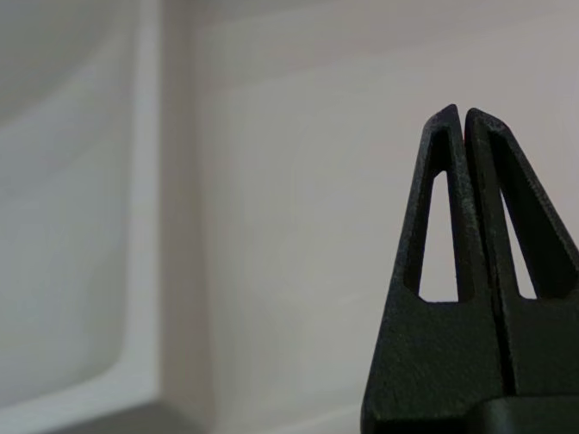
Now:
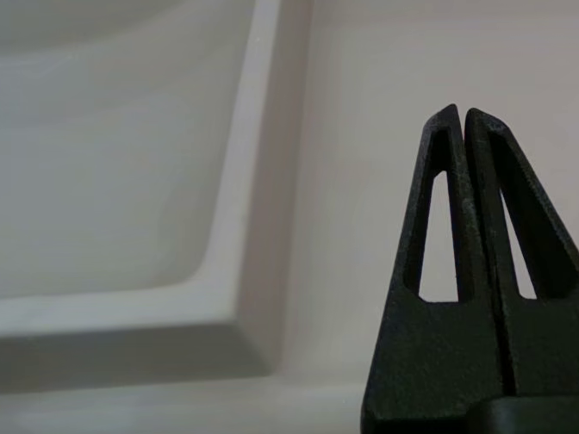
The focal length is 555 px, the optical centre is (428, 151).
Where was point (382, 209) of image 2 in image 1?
[290, 258]
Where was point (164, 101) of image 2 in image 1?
[61, 188]
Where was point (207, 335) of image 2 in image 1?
[138, 415]
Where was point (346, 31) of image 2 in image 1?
[232, 92]
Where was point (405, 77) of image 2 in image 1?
[293, 128]
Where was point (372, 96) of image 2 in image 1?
[265, 151]
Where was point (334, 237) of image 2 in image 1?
[249, 293]
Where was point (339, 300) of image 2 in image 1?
[262, 352]
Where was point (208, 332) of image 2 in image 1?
[139, 412]
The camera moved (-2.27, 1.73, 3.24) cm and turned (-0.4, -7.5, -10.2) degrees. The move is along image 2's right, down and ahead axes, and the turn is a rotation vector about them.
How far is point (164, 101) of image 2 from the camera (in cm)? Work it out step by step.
In image 1: (61, 188)
Lens distortion: small
Corrected for the turn = (61, 188) rotated by (0.4, 7.5, 10.2) degrees = (157, 127)
Shift in y = 127 − 101 = 26 px
Pixels from centre = 127 − 151 = -24 px
Depth = (focal length × move down − pixels from centre × move ahead) / shift = (555 × 1.73 − (-24) × 3.24) / 26 = (960.15 − (-77.76)) / 26 = 1037.91 / 26 = 39.9 cm
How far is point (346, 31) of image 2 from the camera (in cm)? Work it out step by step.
In image 1: (232, 92)
Lens distortion: small
Corrected for the turn = (232, 92) rotated by (0.4, 7.5, 10.2) degrees = (323, 64)
Shift in y = 64 − 31 = 33 px
Pixels from centre = 64 − 151 = -87 px
Depth = (focal length × move down − pixels from centre × move ahead) / shift = (555 × 1.73 − (-87) × 3.24) / 33 = (960.15 − (-281.88)) / 33 = 1242.03 / 33 = 37.6 cm
